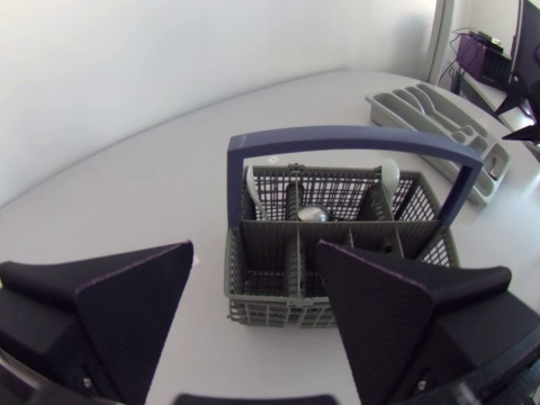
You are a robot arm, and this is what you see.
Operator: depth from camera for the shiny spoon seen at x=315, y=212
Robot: 25.4 centimetres
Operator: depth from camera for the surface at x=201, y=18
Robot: 44.7 centimetres
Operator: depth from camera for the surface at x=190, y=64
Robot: 51.2 centimetres
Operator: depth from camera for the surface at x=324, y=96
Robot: 62.8 centimetres
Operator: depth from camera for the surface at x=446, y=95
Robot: 69.5 centimetres
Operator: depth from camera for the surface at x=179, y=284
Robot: 9.8 centimetres
